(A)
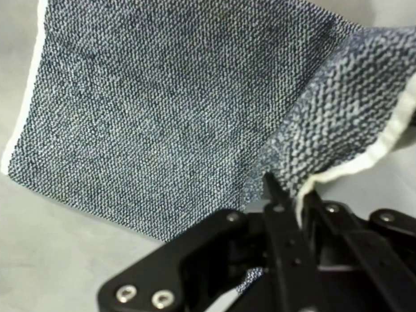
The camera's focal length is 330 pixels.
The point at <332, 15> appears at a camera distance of 25.7 centimetres.
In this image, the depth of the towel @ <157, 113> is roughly 28.7 centimetres.
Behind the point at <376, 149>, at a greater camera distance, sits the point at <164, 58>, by 13.4 centimetres.
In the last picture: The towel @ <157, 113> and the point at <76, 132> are 7.6 centimetres apart.
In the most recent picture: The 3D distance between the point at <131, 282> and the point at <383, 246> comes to 7.2 centimetres.
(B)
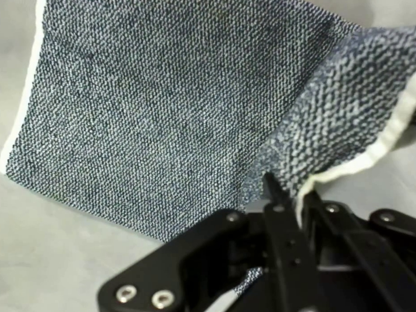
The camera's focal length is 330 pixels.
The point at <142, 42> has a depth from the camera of 27.3 centimetres.
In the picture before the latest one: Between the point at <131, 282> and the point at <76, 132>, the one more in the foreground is the point at <131, 282>.
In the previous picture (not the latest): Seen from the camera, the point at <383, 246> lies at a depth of 9.3 centimetres.
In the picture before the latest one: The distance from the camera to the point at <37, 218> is 34.2 centimetres.
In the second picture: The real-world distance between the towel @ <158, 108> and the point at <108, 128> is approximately 4.9 centimetres.
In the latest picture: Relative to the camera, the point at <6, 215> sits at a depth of 34.4 centimetres.
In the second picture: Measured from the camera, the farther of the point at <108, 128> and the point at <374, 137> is the point at <108, 128>.
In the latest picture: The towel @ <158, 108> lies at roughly 28.5 centimetres from the camera.
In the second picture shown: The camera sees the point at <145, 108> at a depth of 28.7 centimetres.
